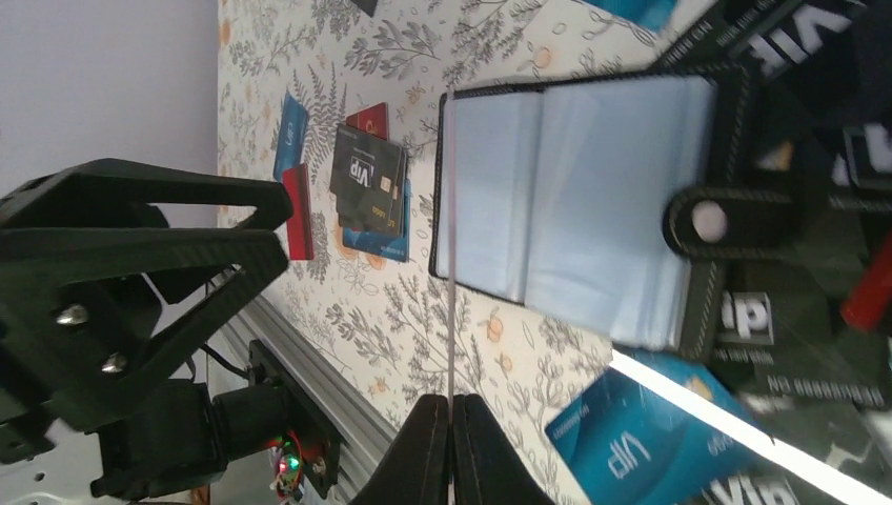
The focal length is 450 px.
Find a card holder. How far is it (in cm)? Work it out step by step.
Position in the image: (549, 221)
Edge pixels: (566, 319), (608, 76)
Apparent size = √((608 - 566)² + (319 - 76)²) = 247 px
Actual size ≈ 9.7 cm
Depth = focal length · actual size / apparent size = 450 · 9.7 / 247 = 17.7 cm
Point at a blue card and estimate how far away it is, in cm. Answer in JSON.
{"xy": [642, 452], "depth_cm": 18.2}
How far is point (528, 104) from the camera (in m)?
0.200
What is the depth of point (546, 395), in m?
0.219
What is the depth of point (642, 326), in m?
0.167
